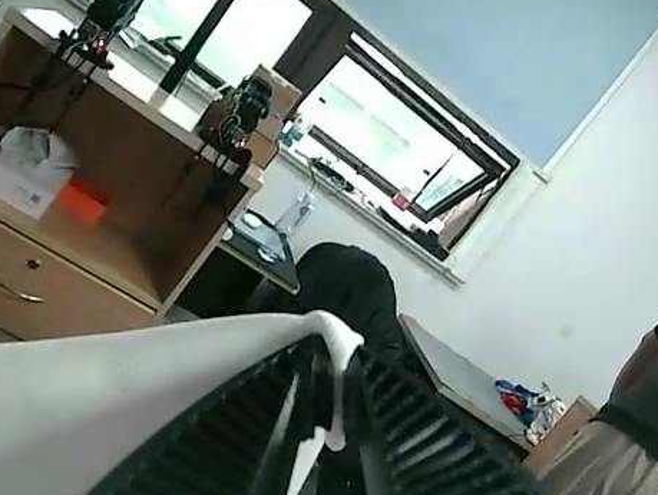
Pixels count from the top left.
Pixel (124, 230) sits 190 cm from the camera.
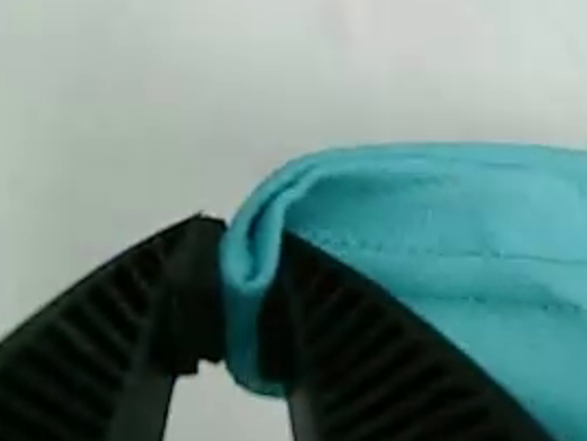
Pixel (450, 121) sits 31 cm from the camera.
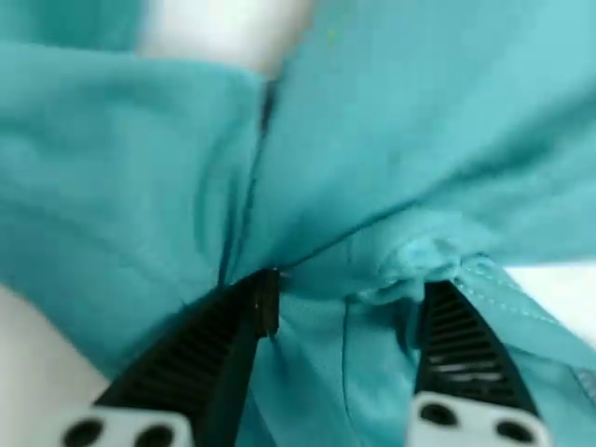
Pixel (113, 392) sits 8 cm from the camera.
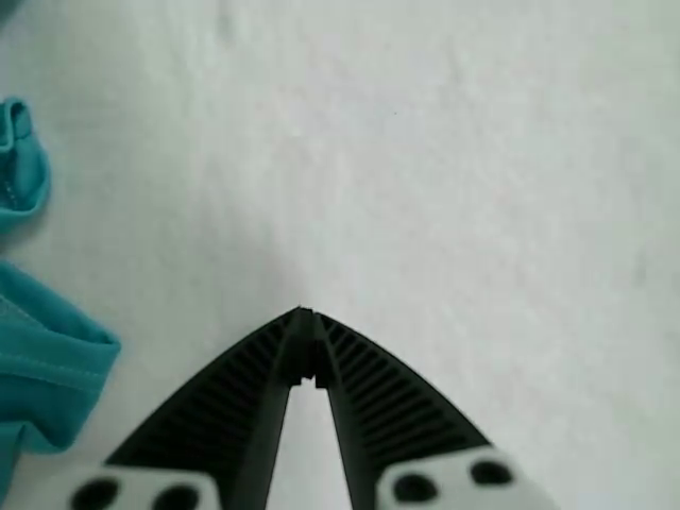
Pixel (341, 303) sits 15 cm from the camera.
